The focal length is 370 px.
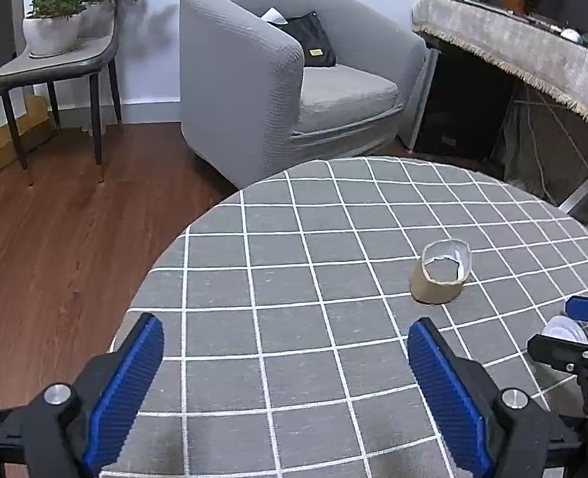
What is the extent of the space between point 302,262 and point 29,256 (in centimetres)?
97.7

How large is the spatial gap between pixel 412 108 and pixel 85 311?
4.757 ft

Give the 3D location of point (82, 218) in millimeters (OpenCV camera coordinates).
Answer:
(-645, -55, 1012)

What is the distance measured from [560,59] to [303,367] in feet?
3.546

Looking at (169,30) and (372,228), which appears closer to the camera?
(372,228)

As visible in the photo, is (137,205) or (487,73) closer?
(137,205)

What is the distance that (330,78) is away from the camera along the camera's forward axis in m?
1.084

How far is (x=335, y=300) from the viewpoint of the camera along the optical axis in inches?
8.91

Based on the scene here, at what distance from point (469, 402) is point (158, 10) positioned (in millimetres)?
1603

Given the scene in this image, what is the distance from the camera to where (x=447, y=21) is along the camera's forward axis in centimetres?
120.8

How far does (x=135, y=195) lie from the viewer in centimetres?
112.3

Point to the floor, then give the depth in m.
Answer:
[1, 255], 0.846 m

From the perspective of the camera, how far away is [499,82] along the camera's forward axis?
1378 millimetres

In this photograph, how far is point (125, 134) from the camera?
1.434 m

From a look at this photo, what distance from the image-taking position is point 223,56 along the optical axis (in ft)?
2.738

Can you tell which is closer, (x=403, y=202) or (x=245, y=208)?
(x=245, y=208)

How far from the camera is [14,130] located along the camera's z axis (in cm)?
98.4

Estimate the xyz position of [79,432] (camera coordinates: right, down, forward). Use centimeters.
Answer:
(-4.7, 4.4, 6.5)
